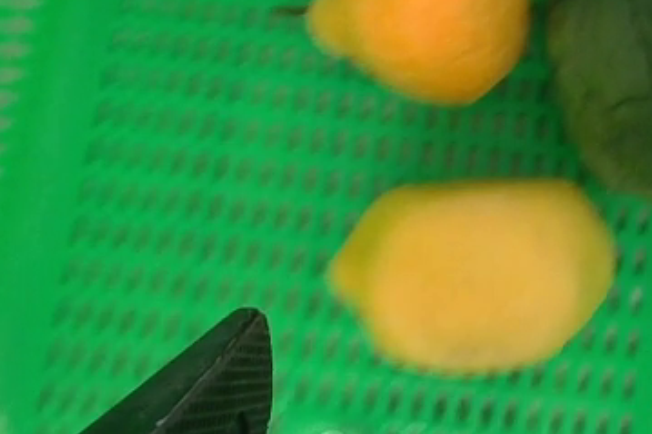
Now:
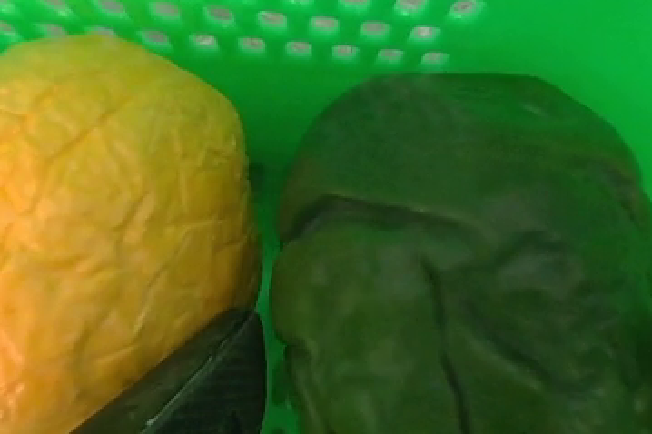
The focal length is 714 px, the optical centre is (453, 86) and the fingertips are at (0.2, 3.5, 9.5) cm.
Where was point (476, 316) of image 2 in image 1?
out of view
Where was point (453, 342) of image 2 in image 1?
[643, 26]
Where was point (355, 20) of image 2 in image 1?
out of view
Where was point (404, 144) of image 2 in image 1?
out of view
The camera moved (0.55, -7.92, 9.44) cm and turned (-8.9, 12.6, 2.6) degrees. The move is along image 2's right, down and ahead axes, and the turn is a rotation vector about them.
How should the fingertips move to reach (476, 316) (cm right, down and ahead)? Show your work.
In image 1: out of view, so can't triangulate
Depth ≈ 8.0 cm
Right of the camera = (x - centre x) * depth / focal length = (476 - 453) * 8.0 / 714 = 0.3 cm
Down from the camera = (y - centre y) * depth / focal length = (316 - 86) * 8.0 / 714 = 2.6 cm
Offset = (right, down, depth) - fingertips = (0.3, 2.6, 8.0) - (0.2, 3.5, 9.5) = (0.1, -0.9, -1.5) cm
Between the fingers? maybe
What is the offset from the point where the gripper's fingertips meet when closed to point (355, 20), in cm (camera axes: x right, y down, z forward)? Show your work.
In image 1: out of view, so can't triangulate
Depth ≈ 8.6 cm
Right of the camera = (x - centre x) * depth / focal length = (355 - 453) * 8.6 / 714 = -1.2 cm
Down from the camera = (y - centre y) * depth / focal length = (20 - 86) * 8.6 / 714 = -0.8 cm
Offset = (right, down, depth) - fingertips = (-1.2, -0.8, 8.6) - (0.2, 3.5, 9.5) = (-1.4, -4.3, -0.9) cm
Between the fingers? no
